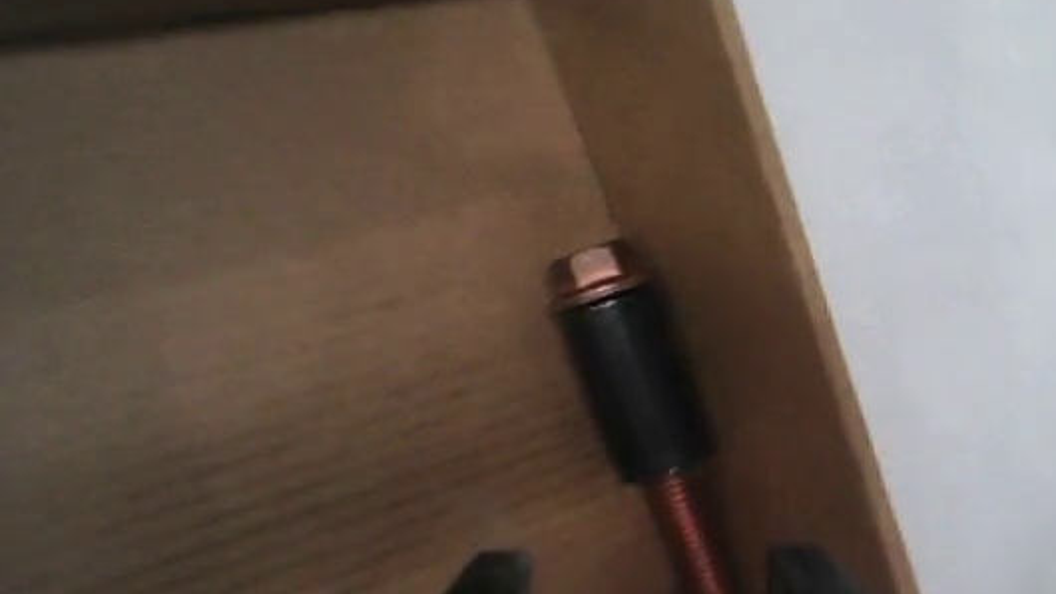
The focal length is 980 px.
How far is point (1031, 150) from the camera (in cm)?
24.8
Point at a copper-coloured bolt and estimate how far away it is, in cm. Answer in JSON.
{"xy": [608, 305], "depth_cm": 16.8}
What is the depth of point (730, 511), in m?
0.18
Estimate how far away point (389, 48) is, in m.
0.17
